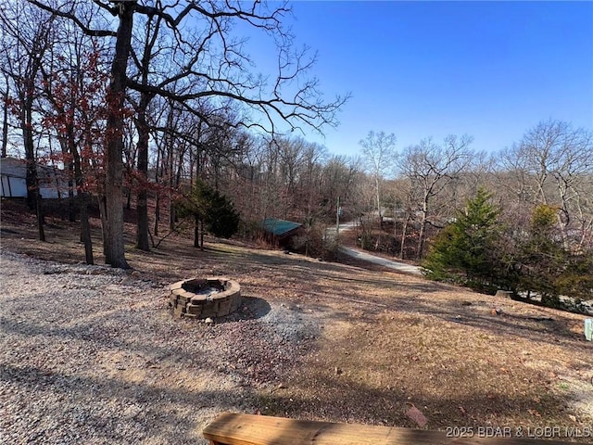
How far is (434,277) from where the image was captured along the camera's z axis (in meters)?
11.9

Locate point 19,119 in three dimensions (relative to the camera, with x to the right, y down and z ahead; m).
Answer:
(-6.50, -2.43, 6.48)

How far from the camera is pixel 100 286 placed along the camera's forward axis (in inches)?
201

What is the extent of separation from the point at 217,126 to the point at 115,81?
2.42 m

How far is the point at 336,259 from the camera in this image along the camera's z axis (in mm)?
20453

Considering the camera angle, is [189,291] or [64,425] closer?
[64,425]

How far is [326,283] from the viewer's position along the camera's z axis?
754cm

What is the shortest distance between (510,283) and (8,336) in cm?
1309

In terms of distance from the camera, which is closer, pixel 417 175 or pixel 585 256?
pixel 585 256

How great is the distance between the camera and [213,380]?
2871mm

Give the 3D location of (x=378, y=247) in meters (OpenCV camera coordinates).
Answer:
(8.16, 2.44, 27.45)

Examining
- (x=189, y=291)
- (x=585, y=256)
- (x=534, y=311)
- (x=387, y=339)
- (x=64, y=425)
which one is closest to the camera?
(x=64, y=425)

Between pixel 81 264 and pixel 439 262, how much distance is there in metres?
12.4

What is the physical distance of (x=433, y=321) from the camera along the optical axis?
4.73 m

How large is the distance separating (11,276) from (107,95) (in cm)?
387

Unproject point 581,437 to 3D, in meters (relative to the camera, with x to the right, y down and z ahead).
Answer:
(2.42, 1.82, 2.35)

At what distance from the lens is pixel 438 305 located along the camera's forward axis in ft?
19.5

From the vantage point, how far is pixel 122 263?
660 cm

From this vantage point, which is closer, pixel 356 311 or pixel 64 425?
pixel 64 425

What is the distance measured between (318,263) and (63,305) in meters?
9.95

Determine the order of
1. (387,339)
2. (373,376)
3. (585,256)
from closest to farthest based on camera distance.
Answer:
(373,376) → (387,339) → (585,256)

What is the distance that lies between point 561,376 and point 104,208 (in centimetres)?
952

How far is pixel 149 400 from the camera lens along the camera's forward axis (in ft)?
8.18
